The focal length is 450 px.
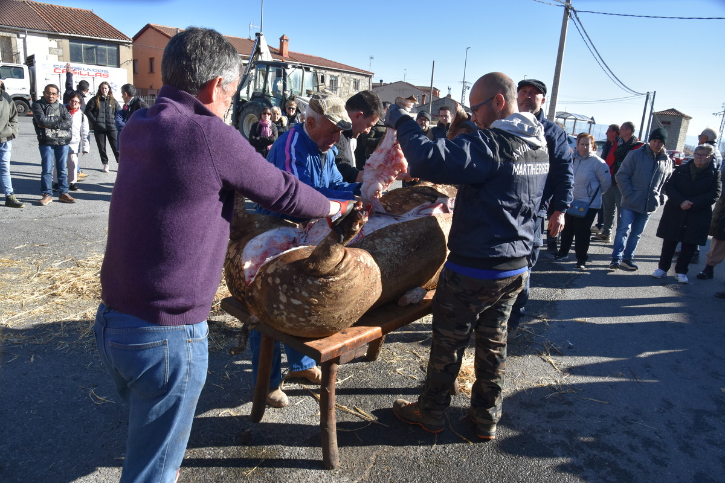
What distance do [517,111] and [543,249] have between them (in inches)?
211

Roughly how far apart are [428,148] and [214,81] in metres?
1.05

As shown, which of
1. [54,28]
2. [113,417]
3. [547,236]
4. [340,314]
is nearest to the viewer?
[340,314]

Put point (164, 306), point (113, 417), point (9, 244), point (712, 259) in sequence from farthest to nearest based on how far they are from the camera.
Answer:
point (712, 259) > point (9, 244) > point (113, 417) > point (164, 306)

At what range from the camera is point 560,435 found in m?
2.87

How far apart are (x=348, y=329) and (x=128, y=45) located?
38.4m

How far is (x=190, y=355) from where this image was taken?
1.56 meters

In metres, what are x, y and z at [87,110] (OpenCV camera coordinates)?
(-5.43, -2.60, 8.83)

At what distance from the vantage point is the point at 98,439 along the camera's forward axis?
2527 millimetres

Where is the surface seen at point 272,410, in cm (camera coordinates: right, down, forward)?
(-59, 111, 292)

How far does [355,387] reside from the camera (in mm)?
3270

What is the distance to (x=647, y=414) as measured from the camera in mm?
3154

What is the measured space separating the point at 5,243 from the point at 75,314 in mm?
2302

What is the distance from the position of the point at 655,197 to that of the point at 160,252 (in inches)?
266

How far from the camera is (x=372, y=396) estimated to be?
317 centimetres

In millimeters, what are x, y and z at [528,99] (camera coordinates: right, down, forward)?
(1523, -1306, 4102)

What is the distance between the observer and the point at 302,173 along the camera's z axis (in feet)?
8.51

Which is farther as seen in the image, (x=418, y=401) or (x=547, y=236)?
(x=547, y=236)

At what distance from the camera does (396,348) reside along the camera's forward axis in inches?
153

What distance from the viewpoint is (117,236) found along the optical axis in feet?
4.78

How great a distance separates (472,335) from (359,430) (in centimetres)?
183

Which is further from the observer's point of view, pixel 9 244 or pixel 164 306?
pixel 9 244

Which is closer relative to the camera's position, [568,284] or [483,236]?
[483,236]
